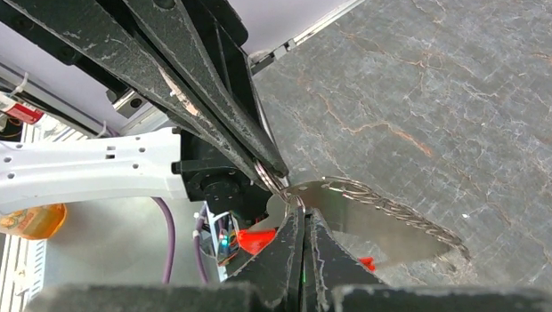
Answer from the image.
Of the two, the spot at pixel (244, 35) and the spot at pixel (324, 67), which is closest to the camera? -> spot at pixel (244, 35)
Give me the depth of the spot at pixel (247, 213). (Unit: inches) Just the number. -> 18.0
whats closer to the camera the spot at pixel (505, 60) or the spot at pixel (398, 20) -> spot at pixel (505, 60)
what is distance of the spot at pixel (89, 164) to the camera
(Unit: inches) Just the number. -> 15.0
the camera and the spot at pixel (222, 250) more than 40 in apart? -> no
